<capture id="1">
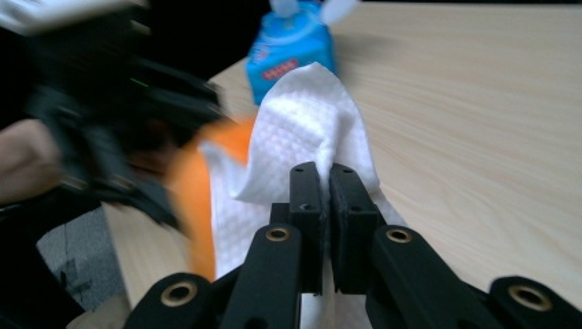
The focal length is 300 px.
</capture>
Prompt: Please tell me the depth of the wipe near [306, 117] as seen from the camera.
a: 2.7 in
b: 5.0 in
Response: b

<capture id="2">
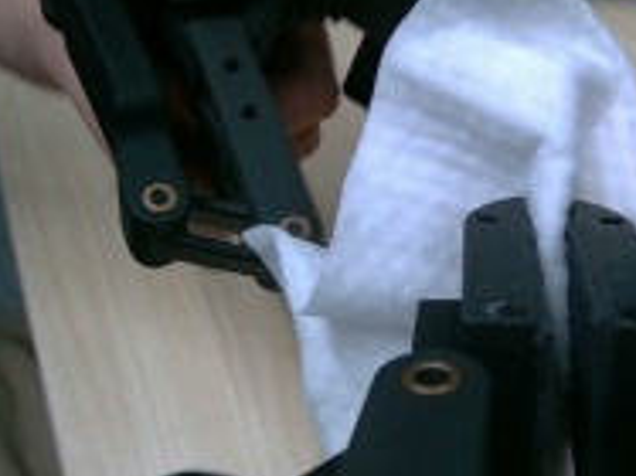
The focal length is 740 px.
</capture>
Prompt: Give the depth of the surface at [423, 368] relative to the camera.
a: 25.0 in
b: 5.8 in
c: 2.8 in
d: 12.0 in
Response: c

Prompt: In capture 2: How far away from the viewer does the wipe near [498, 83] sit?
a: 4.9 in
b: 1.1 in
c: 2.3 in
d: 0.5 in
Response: a

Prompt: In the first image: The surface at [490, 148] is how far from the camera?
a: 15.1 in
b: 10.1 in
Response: b

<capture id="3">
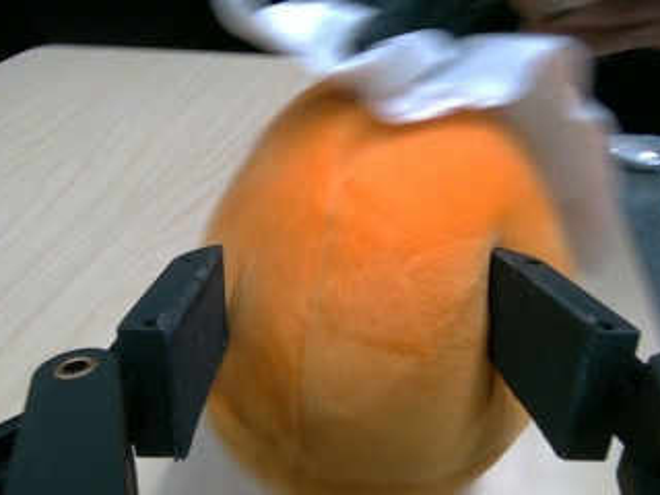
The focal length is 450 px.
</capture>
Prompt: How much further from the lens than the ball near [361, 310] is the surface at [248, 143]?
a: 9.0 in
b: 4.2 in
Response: a

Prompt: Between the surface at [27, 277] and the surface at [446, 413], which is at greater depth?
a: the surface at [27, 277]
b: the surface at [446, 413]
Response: a

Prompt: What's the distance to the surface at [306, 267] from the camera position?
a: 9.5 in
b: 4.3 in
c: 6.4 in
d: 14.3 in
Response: b

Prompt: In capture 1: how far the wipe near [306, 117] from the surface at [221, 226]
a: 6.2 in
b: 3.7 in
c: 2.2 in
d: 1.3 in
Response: c

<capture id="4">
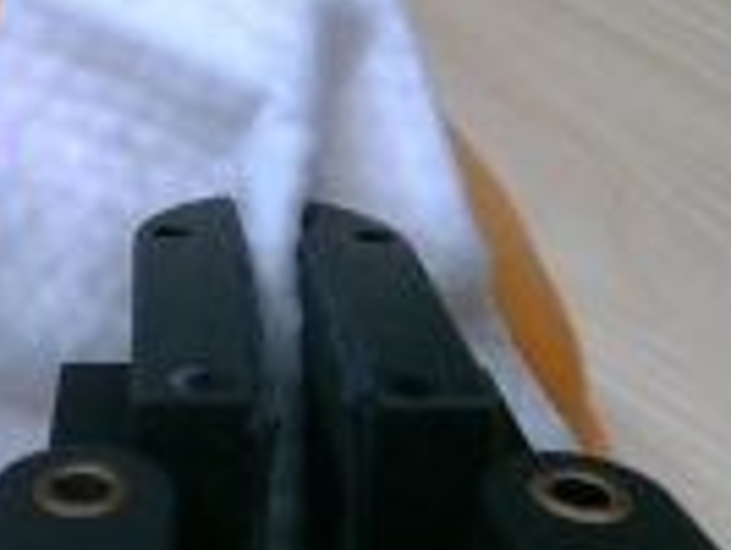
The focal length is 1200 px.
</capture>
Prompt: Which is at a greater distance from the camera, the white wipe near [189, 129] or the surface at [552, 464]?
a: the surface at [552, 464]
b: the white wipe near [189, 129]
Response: b

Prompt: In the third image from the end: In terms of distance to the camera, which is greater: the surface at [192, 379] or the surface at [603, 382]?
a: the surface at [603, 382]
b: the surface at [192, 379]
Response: b

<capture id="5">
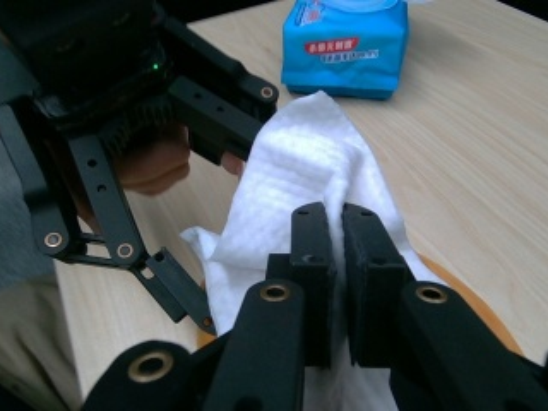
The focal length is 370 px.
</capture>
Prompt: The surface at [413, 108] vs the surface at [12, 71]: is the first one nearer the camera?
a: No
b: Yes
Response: a

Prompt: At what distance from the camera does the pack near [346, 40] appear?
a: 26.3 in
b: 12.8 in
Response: b

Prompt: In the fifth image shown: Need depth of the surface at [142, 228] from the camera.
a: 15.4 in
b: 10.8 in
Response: b

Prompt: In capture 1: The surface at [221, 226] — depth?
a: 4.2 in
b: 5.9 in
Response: a

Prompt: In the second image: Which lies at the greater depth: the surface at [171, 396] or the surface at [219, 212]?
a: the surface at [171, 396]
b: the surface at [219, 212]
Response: a

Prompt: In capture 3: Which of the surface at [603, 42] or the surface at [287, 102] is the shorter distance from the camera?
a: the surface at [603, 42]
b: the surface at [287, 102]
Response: a

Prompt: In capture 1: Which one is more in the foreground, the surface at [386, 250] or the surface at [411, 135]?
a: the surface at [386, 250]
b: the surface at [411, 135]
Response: a

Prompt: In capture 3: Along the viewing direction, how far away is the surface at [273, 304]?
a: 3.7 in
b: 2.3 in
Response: a

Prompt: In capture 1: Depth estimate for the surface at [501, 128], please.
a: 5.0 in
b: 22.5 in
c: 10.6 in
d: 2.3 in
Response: c

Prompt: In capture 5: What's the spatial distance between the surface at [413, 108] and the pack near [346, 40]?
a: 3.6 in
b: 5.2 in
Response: a

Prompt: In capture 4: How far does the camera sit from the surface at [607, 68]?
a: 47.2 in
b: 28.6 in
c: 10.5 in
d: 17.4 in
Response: c

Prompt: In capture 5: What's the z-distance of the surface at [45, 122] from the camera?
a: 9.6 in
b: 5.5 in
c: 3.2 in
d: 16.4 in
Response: b

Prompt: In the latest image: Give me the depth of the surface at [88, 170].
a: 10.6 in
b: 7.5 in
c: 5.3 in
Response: c

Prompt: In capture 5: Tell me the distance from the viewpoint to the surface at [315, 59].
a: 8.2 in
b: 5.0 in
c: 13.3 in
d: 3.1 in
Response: c

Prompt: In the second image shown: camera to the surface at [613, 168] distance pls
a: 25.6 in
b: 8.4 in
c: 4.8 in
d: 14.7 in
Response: c

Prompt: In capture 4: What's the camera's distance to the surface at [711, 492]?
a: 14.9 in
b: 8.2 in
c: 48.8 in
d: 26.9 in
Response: b

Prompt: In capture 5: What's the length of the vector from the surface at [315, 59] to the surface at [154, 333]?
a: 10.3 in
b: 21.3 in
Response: a

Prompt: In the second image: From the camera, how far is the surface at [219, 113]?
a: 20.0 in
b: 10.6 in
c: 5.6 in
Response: c

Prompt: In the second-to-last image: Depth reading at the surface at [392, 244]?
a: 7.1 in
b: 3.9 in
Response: b

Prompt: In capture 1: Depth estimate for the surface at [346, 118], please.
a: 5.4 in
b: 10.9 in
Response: a

